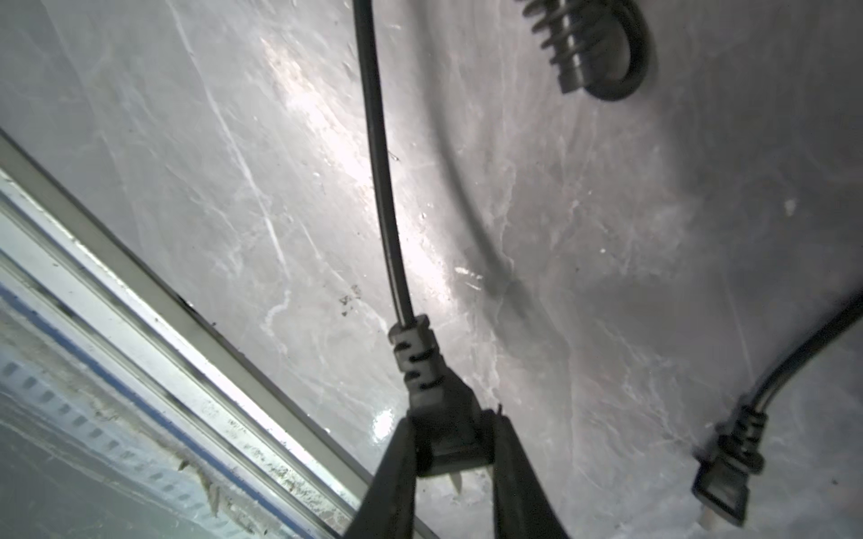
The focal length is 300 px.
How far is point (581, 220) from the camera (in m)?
0.11
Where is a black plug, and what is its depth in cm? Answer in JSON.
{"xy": [720, 489], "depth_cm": 13.4}
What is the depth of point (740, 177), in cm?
10.1
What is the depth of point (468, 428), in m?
0.08
